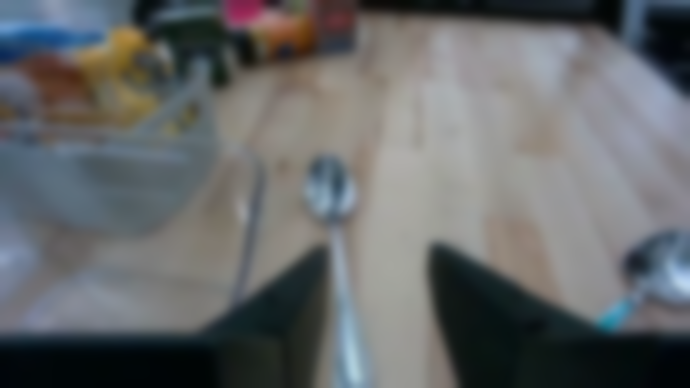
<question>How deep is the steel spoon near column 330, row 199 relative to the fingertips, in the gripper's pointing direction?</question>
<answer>15.3cm</answer>
